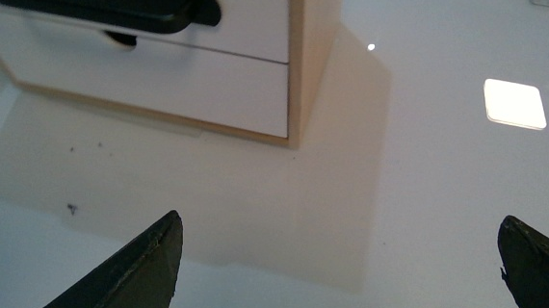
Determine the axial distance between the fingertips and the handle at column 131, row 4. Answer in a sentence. Projected onto the approach axis, the distance from the fingertips to the handle at column 131, row 4 comes to 21.6 cm.
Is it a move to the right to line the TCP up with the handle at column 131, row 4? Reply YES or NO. NO
